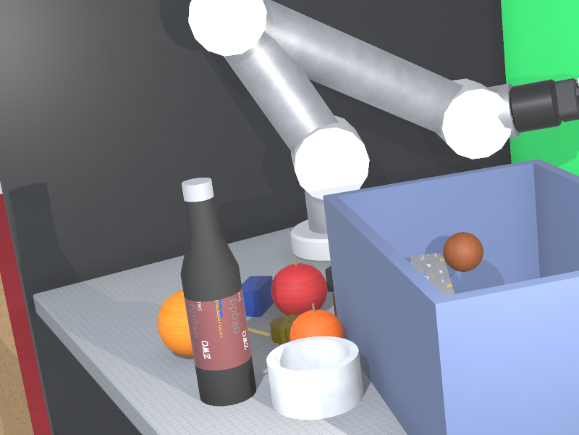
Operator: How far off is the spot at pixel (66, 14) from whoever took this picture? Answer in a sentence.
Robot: Along the camera's viewing axis, the spot at pixel (66, 14) is 142 cm out.
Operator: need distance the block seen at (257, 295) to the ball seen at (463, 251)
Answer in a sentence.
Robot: Measured point to point, the block seen at (257, 295) and the ball seen at (463, 251) are 30 cm apart.
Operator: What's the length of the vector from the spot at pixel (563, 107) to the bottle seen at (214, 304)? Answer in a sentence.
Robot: Taking depth into account, the spot at pixel (563, 107) and the bottle seen at (214, 304) are 71 cm apart.
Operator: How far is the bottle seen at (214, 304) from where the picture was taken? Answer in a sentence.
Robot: The camera's distance to the bottle seen at (214, 304) comes out to 101 cm.
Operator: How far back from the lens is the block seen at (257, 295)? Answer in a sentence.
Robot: From the lens, the block seen at (257, 295) is about 127 cm away.
